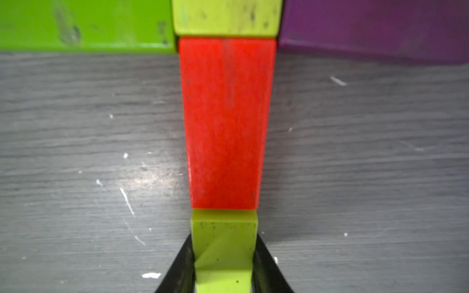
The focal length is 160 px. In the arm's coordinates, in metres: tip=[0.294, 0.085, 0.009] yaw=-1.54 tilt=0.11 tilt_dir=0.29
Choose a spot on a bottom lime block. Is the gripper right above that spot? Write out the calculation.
Bottom lime block: pixel (225, 228)
Spot straight below the gripper: (227, 241)
Gap right in the picture ≈ -0.001 m
Gap up in the picture ≈ 0.026 m
Picture right, in the arm's axes = (cos(yaw), sin(yaw)) = (cos(-1.54), sin(-1.54)) = (0.031, -1.000)
Picture up, in the arm's axes = (-sin(yaw), cos(yaw)) = (1.000, 0.031)
Move = gap right * picture right + gap up * picture up = -0.001 * (0.031, -1.000) + 0.026 * (1.000, 0.031) = (0.026, 0.002) m
Target = tip + move = (0.294, 0.085) + (0.026, 0.002) = (0.320, 0.087) m
Length of the move = sqrt(0.026^2 + 0.002^2) = 0.026 m
Lined up (within 0.02 m)? 0.026 >= 0.02, so no
